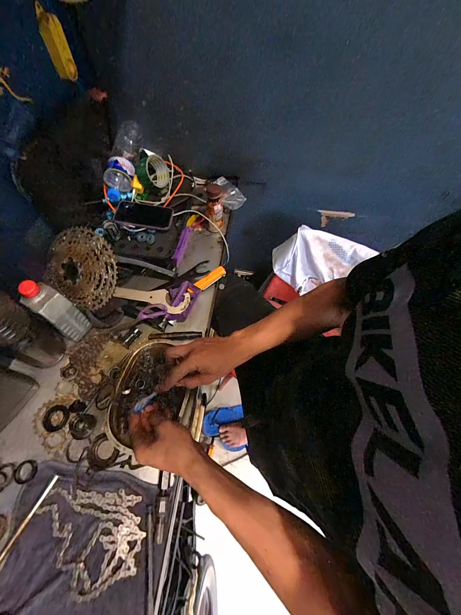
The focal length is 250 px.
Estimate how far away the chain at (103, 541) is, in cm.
41.3
